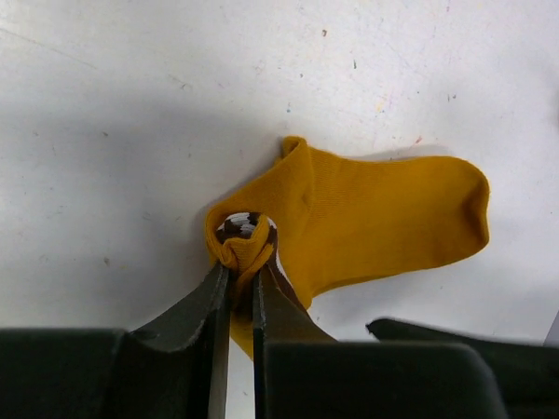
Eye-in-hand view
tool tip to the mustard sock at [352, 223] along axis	6 centimetres.
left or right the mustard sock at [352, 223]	Right.
